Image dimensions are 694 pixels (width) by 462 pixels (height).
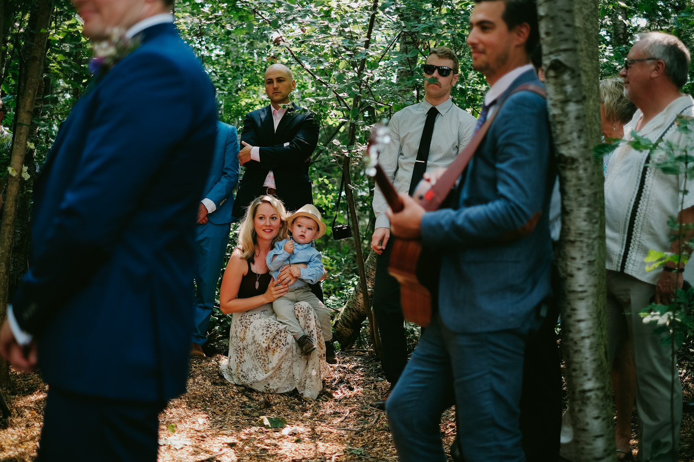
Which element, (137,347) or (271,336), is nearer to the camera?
(137,347)

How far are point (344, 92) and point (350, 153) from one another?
20.4 inches

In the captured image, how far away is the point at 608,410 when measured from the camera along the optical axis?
7.24 feet

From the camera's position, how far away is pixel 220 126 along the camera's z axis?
5.61m

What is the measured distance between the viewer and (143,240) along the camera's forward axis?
150cm

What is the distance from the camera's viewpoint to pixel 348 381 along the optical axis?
203 inches

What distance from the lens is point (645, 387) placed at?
122 inches

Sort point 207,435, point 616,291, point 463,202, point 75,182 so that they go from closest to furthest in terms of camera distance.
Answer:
1. point 75,182
2. point 463,202
3. point 616,291
4. point 207,435

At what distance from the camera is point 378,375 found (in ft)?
17.4

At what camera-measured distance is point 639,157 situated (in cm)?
321

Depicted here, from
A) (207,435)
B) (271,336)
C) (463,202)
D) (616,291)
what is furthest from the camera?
(271,336)

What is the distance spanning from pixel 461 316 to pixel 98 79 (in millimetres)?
1341

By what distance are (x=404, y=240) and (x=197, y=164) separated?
811mm

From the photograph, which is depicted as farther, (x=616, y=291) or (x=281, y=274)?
(x=281, y=274)

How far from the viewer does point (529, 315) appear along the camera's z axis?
1.95 metres

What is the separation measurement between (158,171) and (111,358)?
49cm

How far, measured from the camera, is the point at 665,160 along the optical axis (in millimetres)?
2574

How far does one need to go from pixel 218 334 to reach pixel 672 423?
451 centimetres

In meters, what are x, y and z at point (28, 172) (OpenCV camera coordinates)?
(-2.68, -0.50, 4.89)

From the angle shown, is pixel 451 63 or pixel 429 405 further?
pixel 451 63

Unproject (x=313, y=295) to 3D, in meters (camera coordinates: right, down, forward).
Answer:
(-0.30, 0.57, 5.19)

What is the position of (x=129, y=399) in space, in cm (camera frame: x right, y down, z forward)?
(-56, 43, 149)

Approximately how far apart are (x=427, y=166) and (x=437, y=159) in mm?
93
